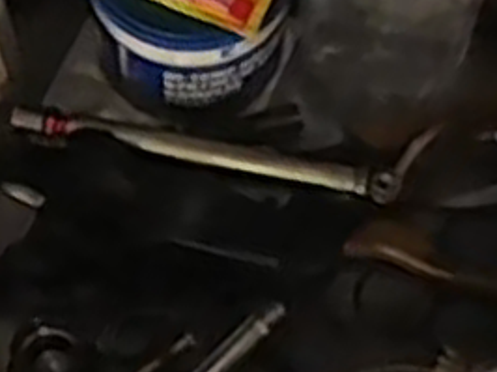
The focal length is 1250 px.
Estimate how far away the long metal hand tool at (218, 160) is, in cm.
63.6
